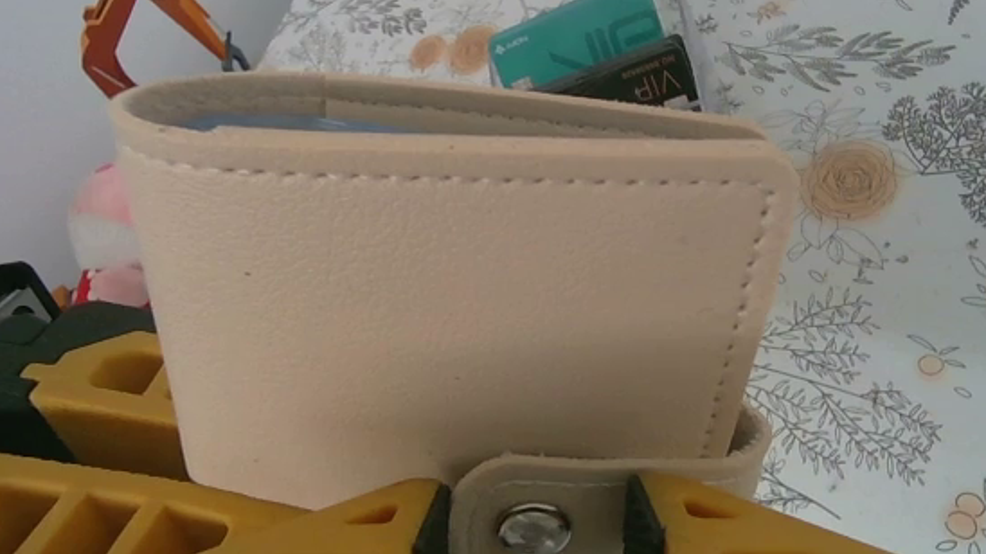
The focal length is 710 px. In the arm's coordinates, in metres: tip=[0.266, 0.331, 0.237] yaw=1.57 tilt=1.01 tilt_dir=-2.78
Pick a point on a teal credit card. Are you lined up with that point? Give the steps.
Teal credit card: pixel (609, 22)
Where the gripper would land if lowered straight down: (540, 512)
Gap right in the image ≈ -0.047 m (measured parallel to the ground, though from here the point appears right of the landing spot)
Gap up in the image ≈ 0.239 m
Image right, in the arm's axes = (cos(yaw), sin(yaw)) = (cos(1.57), sin(1.57)) = (0.001, 1.000)
Image up, in the arm's axes = (-sin(yaw), cos(yaw)) = (-1.000, 0.001)
Move = gap right * image right + gap up * image up = -0.047 * (0.001, 1.000) + 0.239 * (-1.000, 0.001) = (-0.239, -0.047) m
Target = tip + move = (0.266, 0.331) + (-0.239, -0.047) = (0.027, 0.284) m
Length of the move = sqrt((-0.239)^2 + (-0.047)^2) = 0.244 m
Lined up (within 0.02 m)? 0.244 >= 0.02, so no
